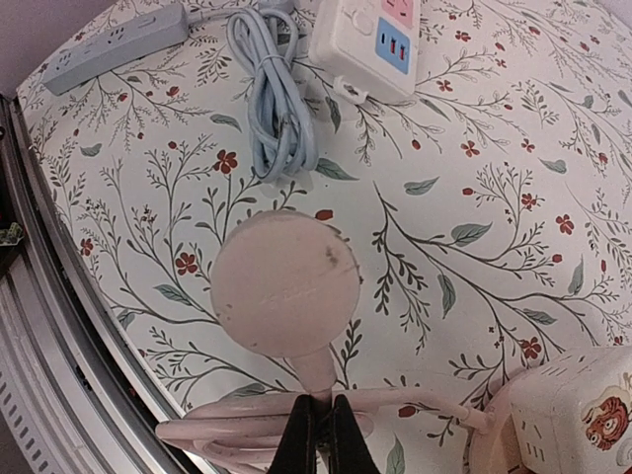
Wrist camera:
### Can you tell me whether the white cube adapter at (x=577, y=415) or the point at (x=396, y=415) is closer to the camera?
That would be the white cube adapter at (x=577, y=415).

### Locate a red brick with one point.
This photo doesn't show any red brick.

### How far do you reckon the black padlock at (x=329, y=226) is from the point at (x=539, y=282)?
I can't see the black padlock here.

